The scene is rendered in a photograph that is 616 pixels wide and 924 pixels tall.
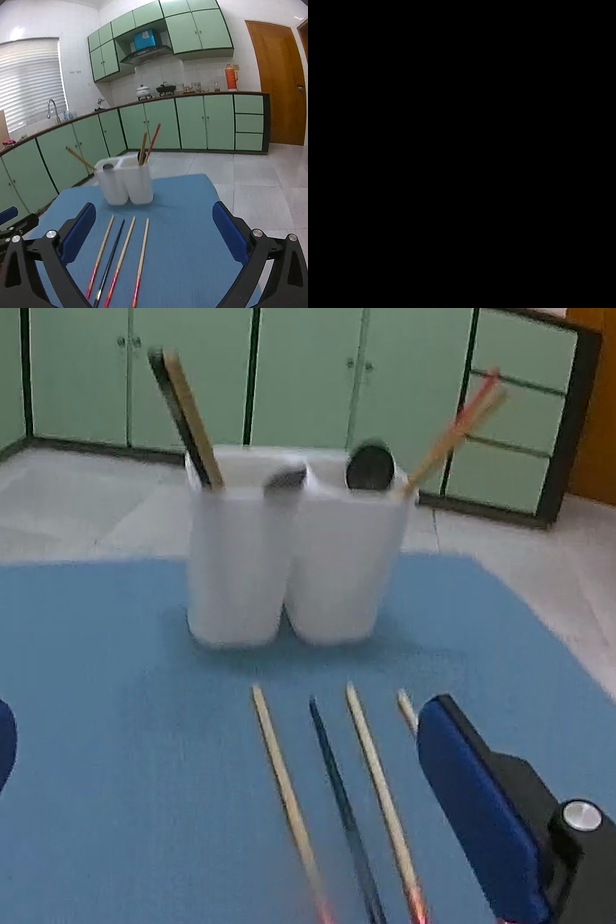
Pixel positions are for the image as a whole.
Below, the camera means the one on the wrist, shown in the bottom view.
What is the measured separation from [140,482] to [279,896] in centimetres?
181.5

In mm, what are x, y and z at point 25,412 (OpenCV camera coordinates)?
(-1152, -836, 1938)

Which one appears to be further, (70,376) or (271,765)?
(70,376)

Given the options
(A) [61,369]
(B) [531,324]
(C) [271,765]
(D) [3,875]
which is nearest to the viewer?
(D) [3,875]

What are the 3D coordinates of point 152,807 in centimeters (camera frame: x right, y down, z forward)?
(-7.9, 10.4, 27.3)

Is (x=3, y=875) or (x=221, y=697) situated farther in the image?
(x=221, y=697)

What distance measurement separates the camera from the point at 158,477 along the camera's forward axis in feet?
6.24

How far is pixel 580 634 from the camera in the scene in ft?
4.71

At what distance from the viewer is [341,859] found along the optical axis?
0.27 m

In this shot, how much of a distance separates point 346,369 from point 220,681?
1.64 metres

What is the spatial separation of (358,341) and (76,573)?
1.56m

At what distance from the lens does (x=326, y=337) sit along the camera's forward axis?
1678mm

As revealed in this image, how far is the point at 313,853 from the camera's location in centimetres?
26.8

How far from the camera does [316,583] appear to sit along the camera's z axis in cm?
38.3

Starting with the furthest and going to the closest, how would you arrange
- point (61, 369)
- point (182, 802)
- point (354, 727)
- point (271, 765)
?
point (61, 369) → point (354, 727) → point (271, 765) → point (182, 802)

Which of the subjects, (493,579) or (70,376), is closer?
(493,579)

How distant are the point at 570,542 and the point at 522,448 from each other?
42.2 centimetres

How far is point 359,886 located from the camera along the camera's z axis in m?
0.25

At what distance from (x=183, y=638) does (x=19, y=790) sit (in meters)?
0.17

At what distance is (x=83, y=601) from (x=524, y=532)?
1.86 meters

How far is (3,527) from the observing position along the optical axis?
1.46 metres

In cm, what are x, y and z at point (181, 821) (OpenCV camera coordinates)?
(-6.2, 10.9, 27.0)

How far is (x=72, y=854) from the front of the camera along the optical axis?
0.782 ft
